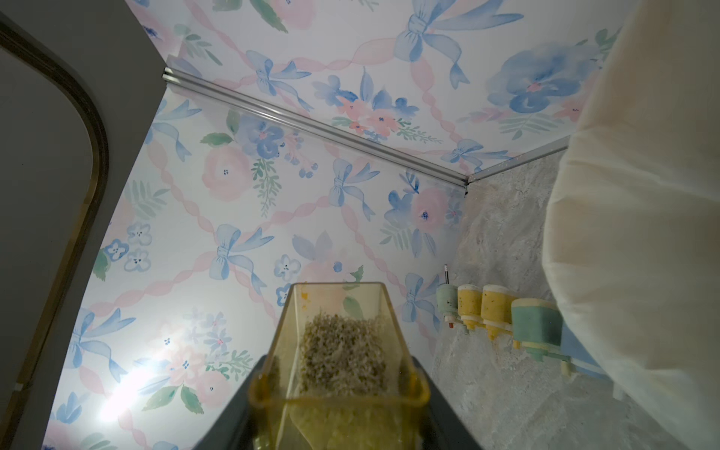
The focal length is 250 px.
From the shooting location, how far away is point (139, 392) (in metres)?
0.648

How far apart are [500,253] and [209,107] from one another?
871 mm

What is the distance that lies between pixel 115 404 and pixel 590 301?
954mm

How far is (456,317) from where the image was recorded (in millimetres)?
605

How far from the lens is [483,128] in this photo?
579 mm

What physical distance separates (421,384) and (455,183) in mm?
857

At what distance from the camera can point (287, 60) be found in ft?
1.863

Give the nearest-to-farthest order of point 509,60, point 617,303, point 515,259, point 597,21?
1. point 617,303
2. point 597,21
3. point 509,60
4. point 515,259

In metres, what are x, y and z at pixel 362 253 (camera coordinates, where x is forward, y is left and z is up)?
(0.790, -0.057, -0.081)

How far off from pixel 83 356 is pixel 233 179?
55.1 cm

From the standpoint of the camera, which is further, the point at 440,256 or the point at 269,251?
the point at 440,256

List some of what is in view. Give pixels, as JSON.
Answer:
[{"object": "tray", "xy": [338, 312]}]

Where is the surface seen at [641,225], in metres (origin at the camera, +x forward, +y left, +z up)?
(0.147, -0.174, 0.000)

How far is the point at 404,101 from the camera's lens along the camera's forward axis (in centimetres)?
57.9

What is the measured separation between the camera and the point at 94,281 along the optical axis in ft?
2.100

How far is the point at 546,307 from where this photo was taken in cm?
39.7

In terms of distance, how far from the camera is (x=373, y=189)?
2.664ft

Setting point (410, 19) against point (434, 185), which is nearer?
point (410, 19)
